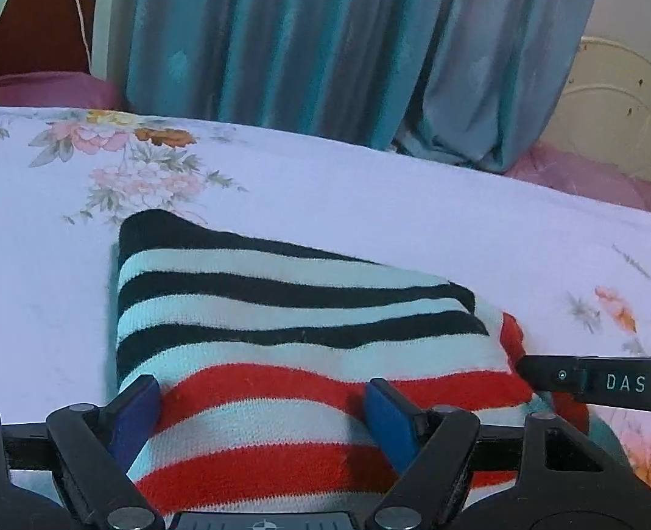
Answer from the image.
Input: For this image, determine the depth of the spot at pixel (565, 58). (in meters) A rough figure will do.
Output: ~1.38 meters
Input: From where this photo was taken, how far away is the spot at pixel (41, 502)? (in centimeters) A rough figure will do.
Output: ~5 centimeters
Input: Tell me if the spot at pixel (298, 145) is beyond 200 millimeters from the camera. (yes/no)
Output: Yes
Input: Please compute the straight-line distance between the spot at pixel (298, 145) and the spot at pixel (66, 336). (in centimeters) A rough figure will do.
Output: ~31 centimeters
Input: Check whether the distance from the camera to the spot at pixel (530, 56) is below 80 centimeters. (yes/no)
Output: No
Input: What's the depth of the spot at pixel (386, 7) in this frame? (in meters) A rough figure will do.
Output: ~1.28 meters
